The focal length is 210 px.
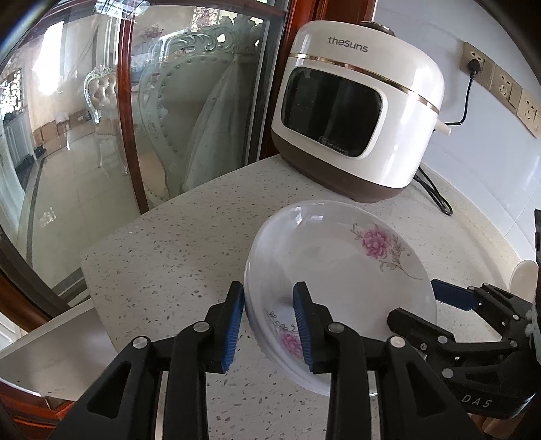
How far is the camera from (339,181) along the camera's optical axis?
0.793 feet

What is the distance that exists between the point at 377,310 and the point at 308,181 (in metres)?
0.187

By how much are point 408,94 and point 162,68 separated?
0.571 m

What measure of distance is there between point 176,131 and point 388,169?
0.560 meters

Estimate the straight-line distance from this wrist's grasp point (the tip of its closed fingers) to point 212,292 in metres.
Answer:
0.045

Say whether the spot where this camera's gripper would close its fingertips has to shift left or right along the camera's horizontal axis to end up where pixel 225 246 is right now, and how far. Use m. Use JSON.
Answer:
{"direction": "left", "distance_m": 0.036}

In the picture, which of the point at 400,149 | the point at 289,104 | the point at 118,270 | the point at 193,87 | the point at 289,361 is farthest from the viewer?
the point at 193,87

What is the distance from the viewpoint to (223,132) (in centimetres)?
51.2

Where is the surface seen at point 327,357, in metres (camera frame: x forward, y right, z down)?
(0.062, 0.021, 0.044)

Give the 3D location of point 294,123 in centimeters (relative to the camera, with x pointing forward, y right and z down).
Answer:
(22.9, 3.4, -13.2)

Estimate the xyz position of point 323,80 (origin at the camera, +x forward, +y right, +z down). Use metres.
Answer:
(0.174, 0.060, -0.162)

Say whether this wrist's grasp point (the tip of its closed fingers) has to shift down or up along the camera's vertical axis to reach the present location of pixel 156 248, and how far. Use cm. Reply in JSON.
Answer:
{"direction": "up", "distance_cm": 2.1}

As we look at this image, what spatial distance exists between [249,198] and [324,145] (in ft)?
0.348

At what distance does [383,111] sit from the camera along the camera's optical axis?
157 mm

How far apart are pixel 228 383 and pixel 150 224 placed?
0.157 metres

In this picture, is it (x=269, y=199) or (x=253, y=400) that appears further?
(x=269, y=199)

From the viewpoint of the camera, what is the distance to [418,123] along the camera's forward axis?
160 millimetres

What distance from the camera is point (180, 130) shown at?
51.9 cm

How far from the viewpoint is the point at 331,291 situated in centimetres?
15.3

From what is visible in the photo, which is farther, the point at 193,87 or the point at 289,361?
the point at 193,87

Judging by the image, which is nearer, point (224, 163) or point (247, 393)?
point (247, 393)

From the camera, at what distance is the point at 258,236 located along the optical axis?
0.136m

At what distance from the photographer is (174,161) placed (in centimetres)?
59.6

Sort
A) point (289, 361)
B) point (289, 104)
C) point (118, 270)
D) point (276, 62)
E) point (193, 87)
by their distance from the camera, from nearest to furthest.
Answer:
point (289, 361), point (118, 270), point (289, 104), point (276, 62), point (193, 87)

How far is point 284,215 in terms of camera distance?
0.510 ft

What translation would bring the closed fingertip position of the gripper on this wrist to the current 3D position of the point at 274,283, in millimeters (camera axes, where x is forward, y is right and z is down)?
(7, 5, -1)

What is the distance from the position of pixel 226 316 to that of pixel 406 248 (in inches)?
6.41
